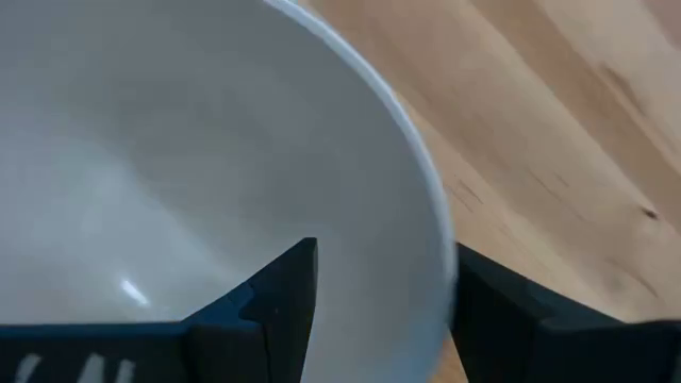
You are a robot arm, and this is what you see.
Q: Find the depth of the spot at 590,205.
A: I'd say 0.158m.
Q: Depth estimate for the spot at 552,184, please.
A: Roughly 0.156m from the viewpoint.
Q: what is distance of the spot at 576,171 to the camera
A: It's roughly 0.154m from the lens.
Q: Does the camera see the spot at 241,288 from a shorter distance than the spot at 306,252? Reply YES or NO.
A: YES
